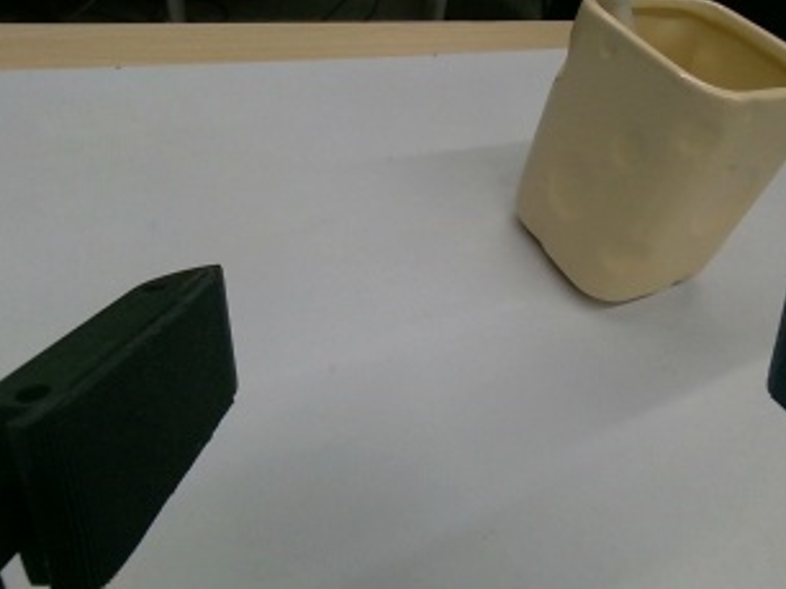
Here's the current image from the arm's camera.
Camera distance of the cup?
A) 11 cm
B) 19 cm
B) 19 cm
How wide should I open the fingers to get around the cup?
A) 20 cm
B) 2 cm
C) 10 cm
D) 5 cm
C) 10 cm
